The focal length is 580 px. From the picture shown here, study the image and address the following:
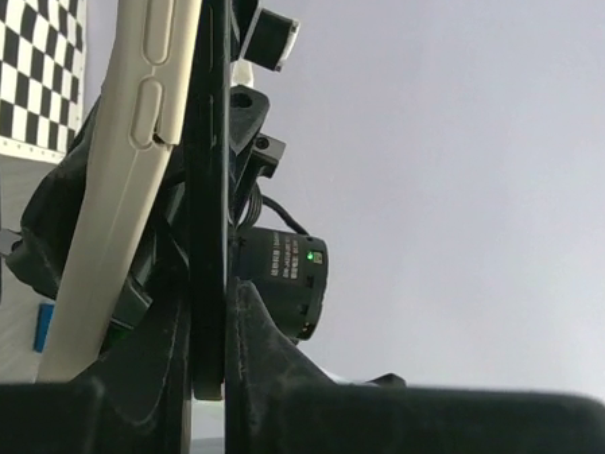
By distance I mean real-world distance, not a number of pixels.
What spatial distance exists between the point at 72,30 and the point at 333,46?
37.1 cm

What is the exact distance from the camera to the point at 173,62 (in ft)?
0.332

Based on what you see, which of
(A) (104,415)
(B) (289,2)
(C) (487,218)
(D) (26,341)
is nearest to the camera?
(A) (104,415)

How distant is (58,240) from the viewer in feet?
0.455

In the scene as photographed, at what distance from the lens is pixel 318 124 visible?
86.6 centimetres

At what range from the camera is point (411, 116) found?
87.6 cm

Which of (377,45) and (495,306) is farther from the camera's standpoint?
(495,306)

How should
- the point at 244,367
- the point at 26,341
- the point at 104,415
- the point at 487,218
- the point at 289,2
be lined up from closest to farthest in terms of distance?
the point at 104,415 → the point at 244,367 → the point at 26,341 → the point at 289,2 → the point at 487,218

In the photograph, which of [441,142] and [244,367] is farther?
[441,142]

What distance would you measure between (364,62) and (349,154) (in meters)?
0.134

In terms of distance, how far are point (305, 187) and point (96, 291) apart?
76.4 cm

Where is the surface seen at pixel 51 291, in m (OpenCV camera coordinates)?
(-0.083, 0.021, 0.182)

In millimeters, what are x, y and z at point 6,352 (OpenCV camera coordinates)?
(-337, 144, 623)

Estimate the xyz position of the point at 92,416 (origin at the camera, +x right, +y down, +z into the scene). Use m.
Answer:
(-0.014, 0.013, 0.039)

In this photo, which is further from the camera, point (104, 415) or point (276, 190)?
point (276, 190)

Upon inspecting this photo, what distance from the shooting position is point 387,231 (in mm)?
892

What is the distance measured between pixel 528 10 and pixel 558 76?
103 mm

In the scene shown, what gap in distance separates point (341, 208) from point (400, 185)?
0.092 meters

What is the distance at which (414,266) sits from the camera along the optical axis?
90.2 centimetres

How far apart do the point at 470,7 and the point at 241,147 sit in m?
0.758

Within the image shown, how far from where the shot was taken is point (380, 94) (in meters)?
0.868

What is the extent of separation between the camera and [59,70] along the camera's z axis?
71.5 cm

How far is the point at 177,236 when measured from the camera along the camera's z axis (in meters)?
0.152
